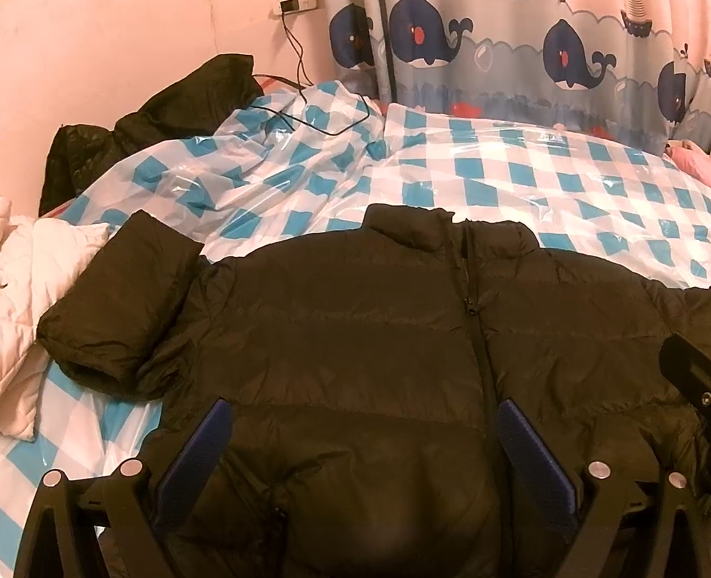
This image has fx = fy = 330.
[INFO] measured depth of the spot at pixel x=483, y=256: 38.9 cm
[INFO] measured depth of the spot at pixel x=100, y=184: 39.6 cm
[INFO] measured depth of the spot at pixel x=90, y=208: 39.0 cm
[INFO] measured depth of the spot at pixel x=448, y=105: 84.9 cm
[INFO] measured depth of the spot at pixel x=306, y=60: 89.1 cm
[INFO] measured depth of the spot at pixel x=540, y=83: 71.5 cm
